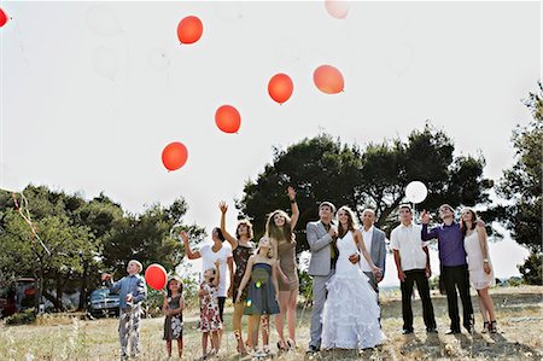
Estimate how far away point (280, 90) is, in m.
6.461
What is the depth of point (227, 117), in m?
6.645
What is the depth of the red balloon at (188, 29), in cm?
637.9
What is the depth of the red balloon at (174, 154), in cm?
668.0
